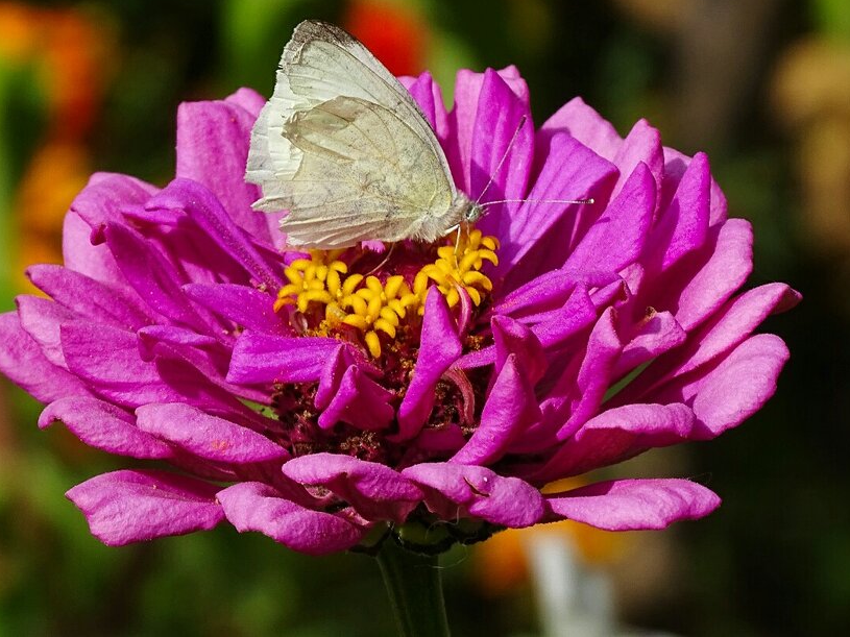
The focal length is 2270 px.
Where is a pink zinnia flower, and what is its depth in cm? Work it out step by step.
Position in the image: (402, 337)
Edge pixels: (1, 368), (796, 299)
Apparent size = √((796 - 1)² + (368 - 299)²) = 798 px
Actual size ≈ 7.9 cm
Depth = focal length × actual size / apparent size = 2270 × 7.9 / 798 = 22.5 cm
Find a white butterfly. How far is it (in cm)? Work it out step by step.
Position in the image: (349, 150)
Edge pixels: (280, 57), (425, 241)
Apparent size = √((425 - 280)² + (241 - 57)²) = 234 px
Actual size ≈ 2.5 cm
Depth = focal length × actual size / apparent size = 2270 × 2.5 / 234 = 24.3 cm
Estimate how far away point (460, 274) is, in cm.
23.9
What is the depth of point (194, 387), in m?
0.228
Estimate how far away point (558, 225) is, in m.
0.249
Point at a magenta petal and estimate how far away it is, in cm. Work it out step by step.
Position in the image: (709, 342)
Edge pixels: (611, 401), (790, 287)
Apparent size = √((790 - 611)² + (401 - 287)²) = 212 px
Actual size ≈ 2.1 cm
Depth = focal length × actual size / apparent size = 2270 × 2.1 / 212 = 22.5 cm
